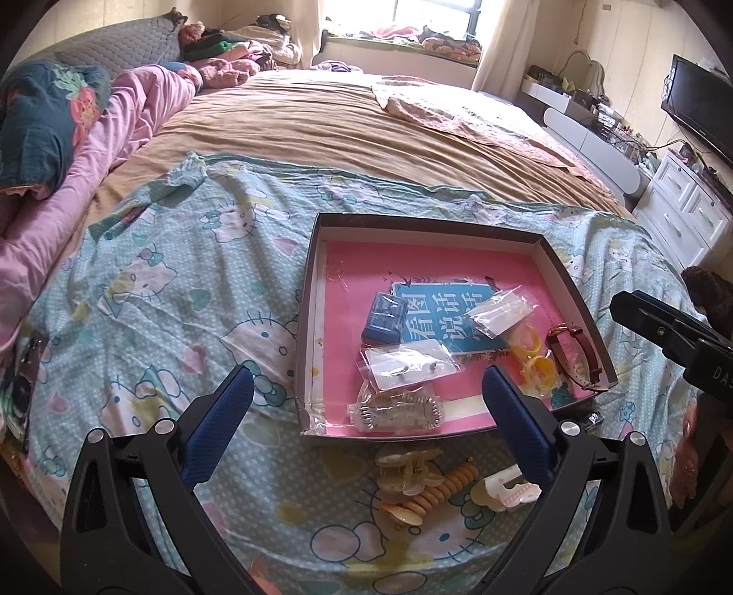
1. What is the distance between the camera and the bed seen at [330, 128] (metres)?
approximately 0.567 metres
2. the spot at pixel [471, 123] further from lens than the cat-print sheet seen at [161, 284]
yes
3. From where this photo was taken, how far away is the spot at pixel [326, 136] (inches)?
approximately 21.2 inches
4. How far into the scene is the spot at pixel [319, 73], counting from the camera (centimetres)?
approximately 113.7 centimetres
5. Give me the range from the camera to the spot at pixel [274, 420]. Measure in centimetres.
approximately 18.8 centimetres
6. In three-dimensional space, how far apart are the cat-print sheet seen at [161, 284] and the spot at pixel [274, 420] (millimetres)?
approximately 202 millimetres
